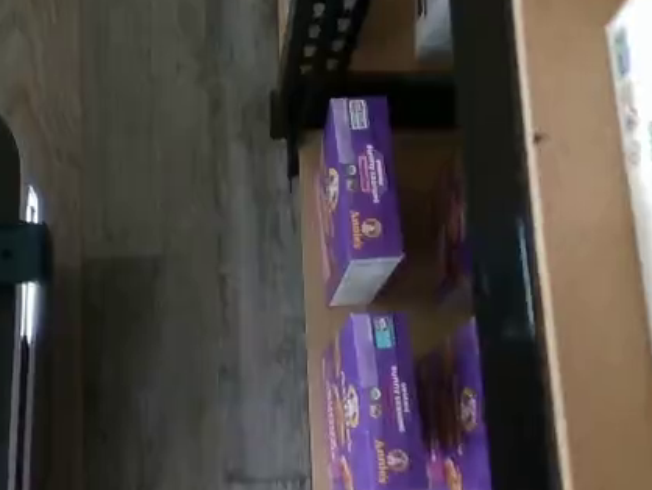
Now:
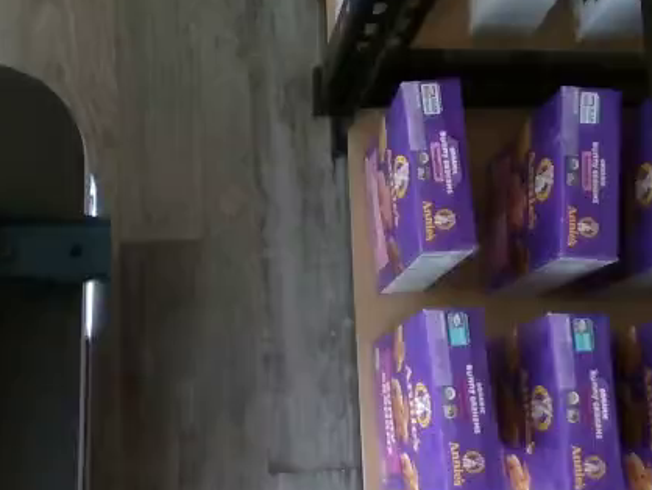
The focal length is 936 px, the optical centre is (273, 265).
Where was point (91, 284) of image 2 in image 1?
[24, 286]
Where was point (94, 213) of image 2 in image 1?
[33, 221]
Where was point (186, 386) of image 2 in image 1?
[144, 397]
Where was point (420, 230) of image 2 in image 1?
[348, 238]
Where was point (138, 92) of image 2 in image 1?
[101, 117]
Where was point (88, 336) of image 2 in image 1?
[22, 335]
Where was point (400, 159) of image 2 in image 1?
[331, 172]
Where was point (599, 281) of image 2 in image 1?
hidden
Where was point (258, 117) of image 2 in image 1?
[216, 139]
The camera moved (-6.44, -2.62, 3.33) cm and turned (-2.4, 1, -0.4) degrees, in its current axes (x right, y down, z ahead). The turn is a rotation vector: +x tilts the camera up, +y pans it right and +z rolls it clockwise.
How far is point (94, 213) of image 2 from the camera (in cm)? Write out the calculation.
Same point in image 1: (33, 221)
Lens distortion: small
Corrected for the turn = (33, 221) rotated by (2.4, -1, 0.4) degrees = (15, 180)
Shift in x = 15 − 94 = -79 px
Pixels from centre = 15 − 273 = -258 px
Depth = (focal length × move right − pixels from centre × move ahead) / shift = (936 × (-6.44) − (-258) × 3.33) / (-79) = (-6027.84 − (-859.14)) / (-79) = -5168.7 / (-79) = 65.4 cm
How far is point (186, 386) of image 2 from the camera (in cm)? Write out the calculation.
Same point in image 1: (144, 397)
Lens distortion: small
Corrected for the turn = (144, 397) rotated by (2.4, -1, 0.4) degrees = (127, 357)
Shift in x = 127 − 186 = -59 px
Pixels from centre = 127 − 273 = -146 px
Depth = (focal length × move right − pixels from centre × move ahead) / shift = (936 × (-6.44) − (-146) × 3.33) / (-59) = (-6027.84 − (-486.18)) / (-59) = -5541.66 / (-59) = 93.9 cm
